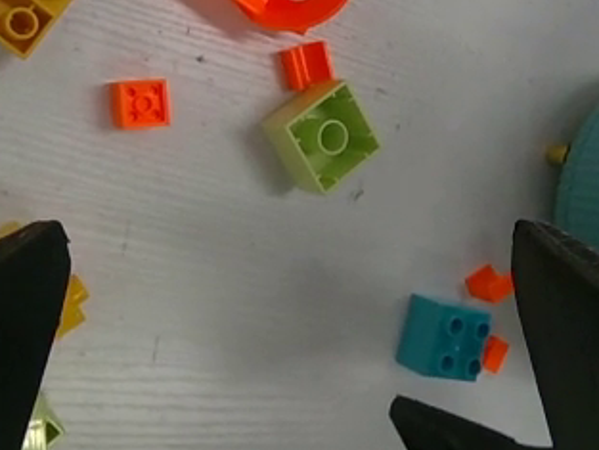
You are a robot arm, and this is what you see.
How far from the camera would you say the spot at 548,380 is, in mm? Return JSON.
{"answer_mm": 131}
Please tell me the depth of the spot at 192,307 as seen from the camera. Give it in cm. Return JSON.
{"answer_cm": 28.3}
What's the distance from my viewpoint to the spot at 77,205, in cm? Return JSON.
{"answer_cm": 25.5}
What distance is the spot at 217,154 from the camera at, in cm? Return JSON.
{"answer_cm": 27.8}
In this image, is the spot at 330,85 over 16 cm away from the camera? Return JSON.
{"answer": true}
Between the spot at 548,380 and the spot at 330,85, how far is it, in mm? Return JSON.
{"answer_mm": 167}
